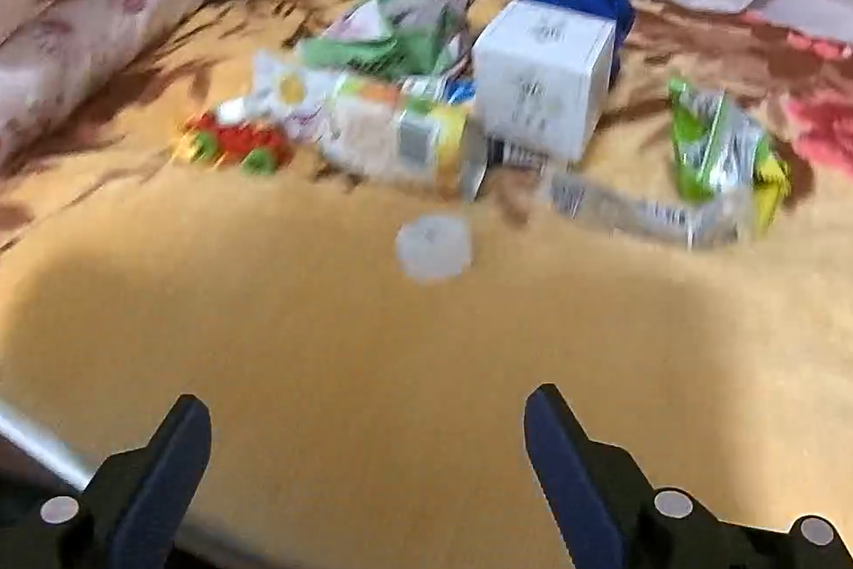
If a person has spotted the white lid, is looking leftward in the picture the right advice for finding the toy car?
(a) yes
(b) no
a
If this image were a map with north pointing down, which of the toy car or the white lid would lie further north?
(a) the toy car
(b) the white lid
b
In a swap of the toy car and the white lid, is the white lid's trip across the image toward the left or right?
(a) right
(b) left
b
